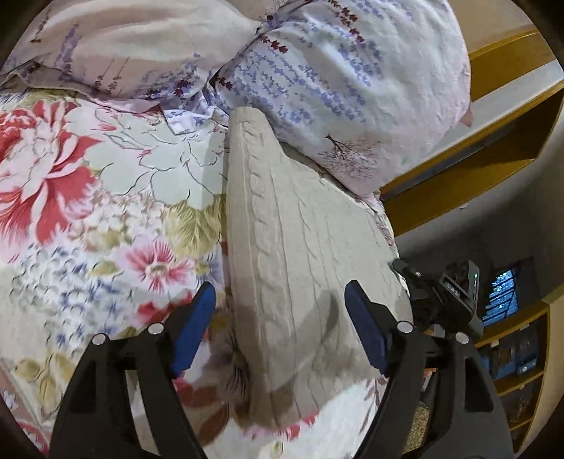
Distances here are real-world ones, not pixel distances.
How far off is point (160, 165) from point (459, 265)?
1.315 feet

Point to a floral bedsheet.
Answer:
(88, 183)

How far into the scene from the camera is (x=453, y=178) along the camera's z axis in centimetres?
119.7

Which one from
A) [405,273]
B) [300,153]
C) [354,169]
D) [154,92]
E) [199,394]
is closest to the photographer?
[199,394]

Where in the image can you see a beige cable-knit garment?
[282,226]

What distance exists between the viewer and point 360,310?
0.331 ft

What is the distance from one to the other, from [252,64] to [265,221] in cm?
16.6

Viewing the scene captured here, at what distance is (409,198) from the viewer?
1.45 metres

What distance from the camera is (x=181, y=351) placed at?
67 mm

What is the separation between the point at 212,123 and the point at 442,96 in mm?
341

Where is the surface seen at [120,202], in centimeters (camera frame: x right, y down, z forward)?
(-9.2, -1.6, 9.9)

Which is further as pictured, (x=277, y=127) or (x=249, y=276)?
(x=277, y=127)

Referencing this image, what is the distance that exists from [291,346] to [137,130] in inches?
6.90

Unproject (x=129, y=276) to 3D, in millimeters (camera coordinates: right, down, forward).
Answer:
(-79, 24, 91)

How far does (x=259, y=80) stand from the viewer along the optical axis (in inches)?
7.02

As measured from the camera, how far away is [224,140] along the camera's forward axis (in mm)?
187

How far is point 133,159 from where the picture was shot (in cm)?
11.3

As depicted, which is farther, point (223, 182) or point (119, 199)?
point (223, 182)

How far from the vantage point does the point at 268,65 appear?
0.17 m
